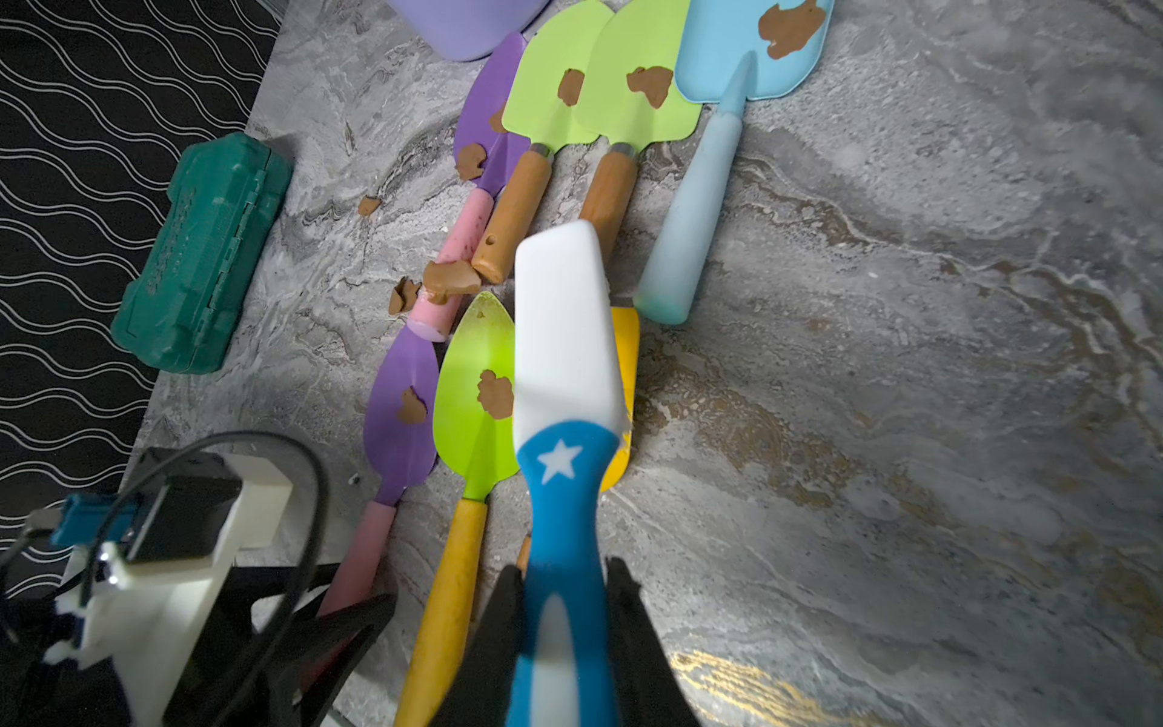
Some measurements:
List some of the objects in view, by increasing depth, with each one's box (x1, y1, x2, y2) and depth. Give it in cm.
1. light blue garden shovel: [634, 0, 833, 325], 21.8 cm
2. brown clay piece: [423, 260, 482, 305], 23.7 cm
3. brown clay piece: [626, 66, 673, 110], 24.1 cm
4. brown clay piece: [477, 370, 514, 420], 24.3 cm
5. brown clay piece: [397, 387, 428, 425], 27.3 cm
6. brown clay piece: [557, 68, 585, 107], 27.4 cm
7. purple garden trowel: [319, 327, 439, 616], 27.5 cm
8. brown clay piece: [456, 143, 487, 181], 29.4 cm
9. purple garden trowel: [408, 33, 530, 342], 29.6 cm
10. brown clay piece: [388, 277, 420, 315], 31.0 cm
11. green plastic case: [111, 133, 292, 374], 41.3 cm

